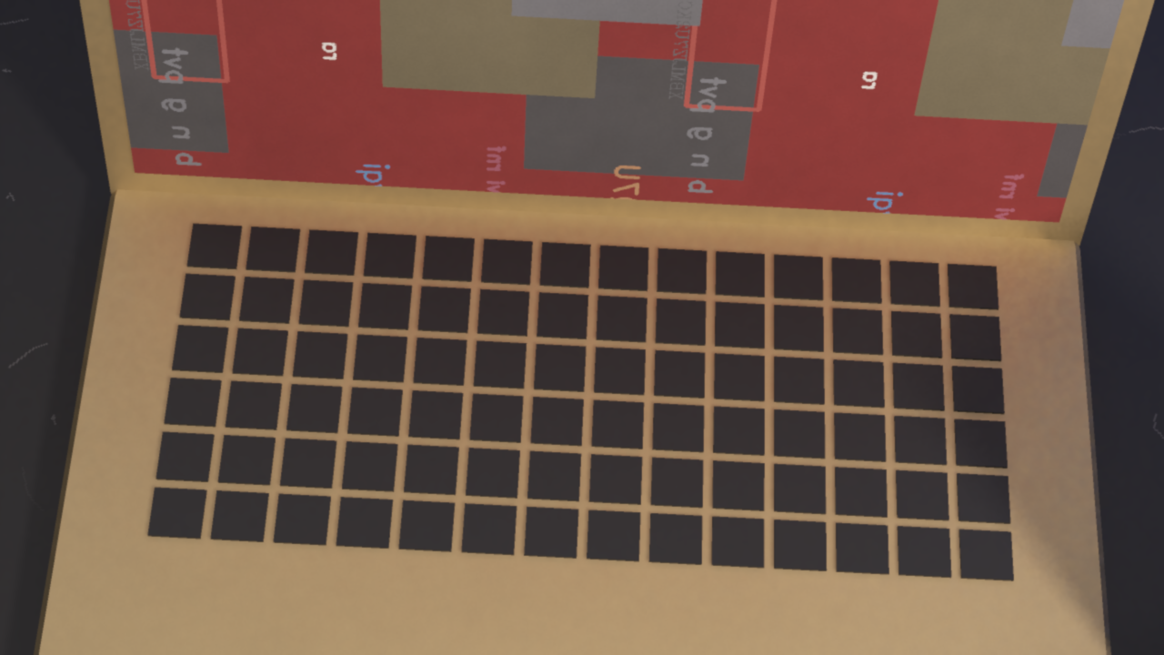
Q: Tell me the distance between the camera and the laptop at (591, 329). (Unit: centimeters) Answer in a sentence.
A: I'd say 73.3 centimeters.
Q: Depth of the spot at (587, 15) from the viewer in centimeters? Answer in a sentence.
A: It's 68.9 centimeters away.
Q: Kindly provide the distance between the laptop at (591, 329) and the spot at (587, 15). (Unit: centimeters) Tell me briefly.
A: 10.5 centimeters or so.
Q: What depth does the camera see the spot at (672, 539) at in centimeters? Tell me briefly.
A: Roughly 69.7 centimeters from the viewpoint.
